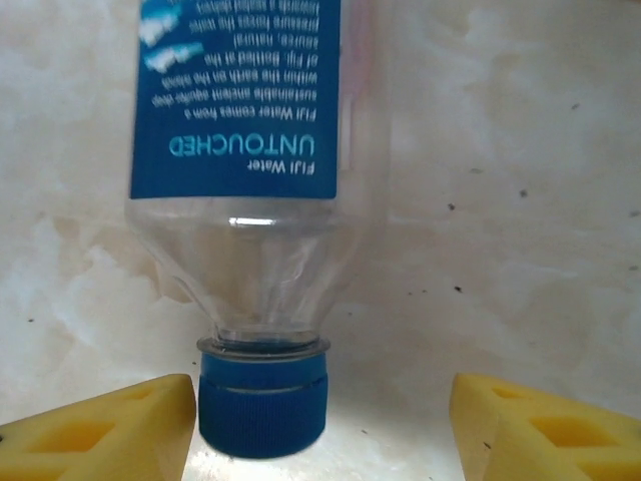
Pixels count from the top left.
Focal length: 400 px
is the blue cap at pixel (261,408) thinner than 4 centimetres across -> yep
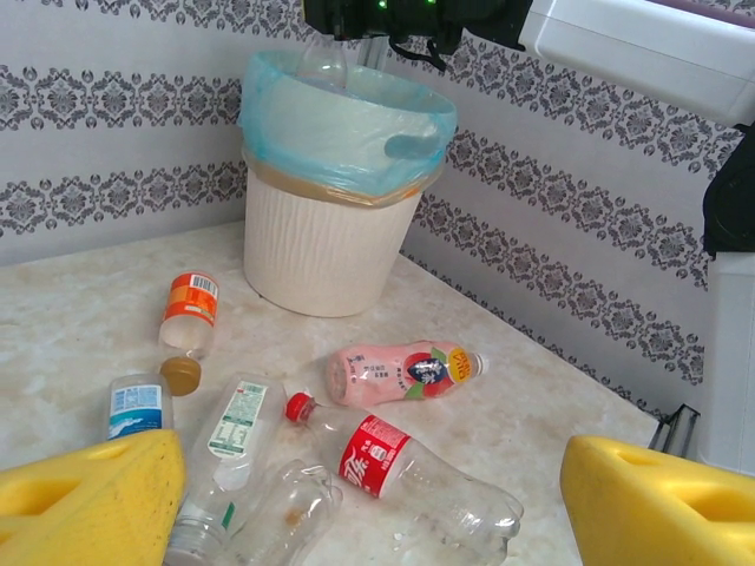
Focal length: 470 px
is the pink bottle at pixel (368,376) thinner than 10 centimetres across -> yep
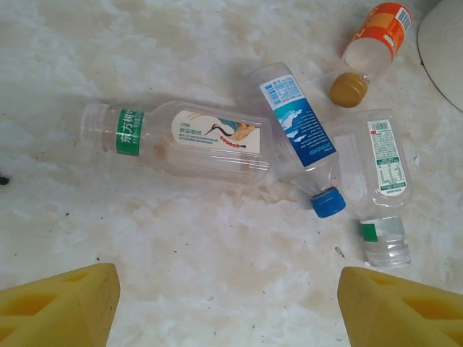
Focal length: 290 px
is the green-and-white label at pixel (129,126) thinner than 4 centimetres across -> yep
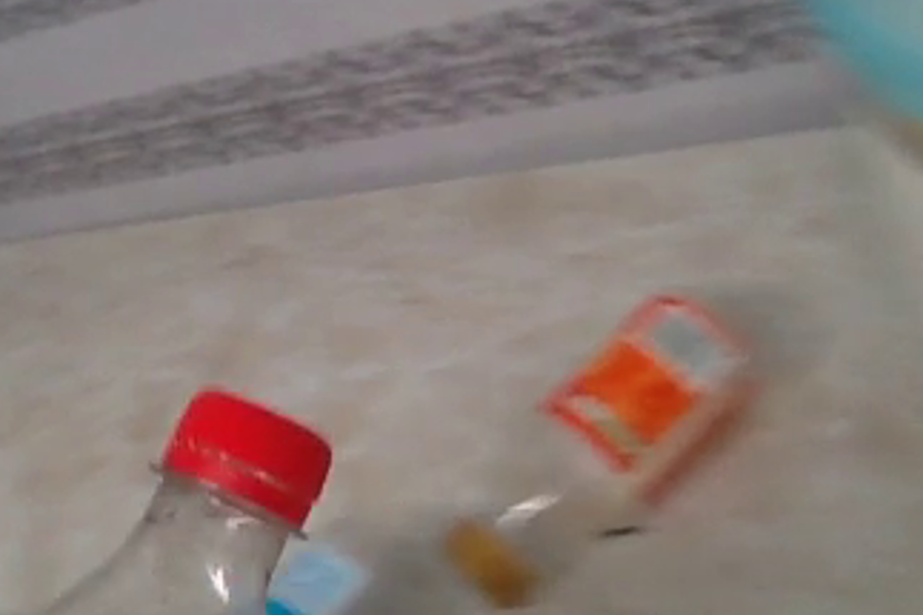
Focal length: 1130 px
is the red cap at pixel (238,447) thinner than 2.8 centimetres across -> yep
